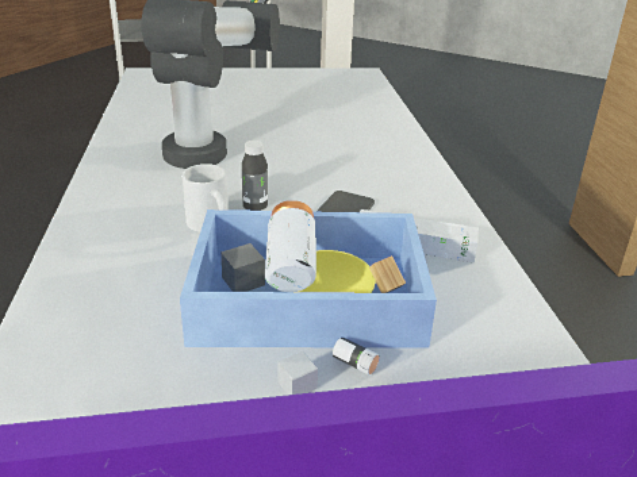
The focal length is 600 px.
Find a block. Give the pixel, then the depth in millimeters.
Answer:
(387, 274), 790 millimeters

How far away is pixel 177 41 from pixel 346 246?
1.495 feet

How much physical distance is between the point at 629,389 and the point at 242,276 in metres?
0.577

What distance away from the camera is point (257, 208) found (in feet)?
3.344

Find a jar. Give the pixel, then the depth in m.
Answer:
[291,247], 0.746 m

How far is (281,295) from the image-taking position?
717 millimetres

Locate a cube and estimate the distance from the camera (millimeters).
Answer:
(242, 268), 811 millimeters

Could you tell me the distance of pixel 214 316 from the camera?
0.725m

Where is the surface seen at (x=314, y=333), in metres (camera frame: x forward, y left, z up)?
(0.740, 0.005, -0.114)

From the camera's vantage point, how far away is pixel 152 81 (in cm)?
155.3

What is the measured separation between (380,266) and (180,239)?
0.334 m

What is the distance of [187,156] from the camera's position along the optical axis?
1125 millimetres

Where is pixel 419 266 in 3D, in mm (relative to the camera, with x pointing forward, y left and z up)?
(770, -130, -37)

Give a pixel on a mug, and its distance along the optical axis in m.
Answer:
(203, 192), 0.924 m

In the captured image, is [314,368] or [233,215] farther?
[233,215]

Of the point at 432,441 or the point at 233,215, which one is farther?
the point at 233,215

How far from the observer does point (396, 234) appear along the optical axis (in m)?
0.887

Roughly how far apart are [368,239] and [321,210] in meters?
0.149

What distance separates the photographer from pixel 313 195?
1.073m

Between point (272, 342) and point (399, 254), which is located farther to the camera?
point (399, 254)

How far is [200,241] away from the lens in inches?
31.80
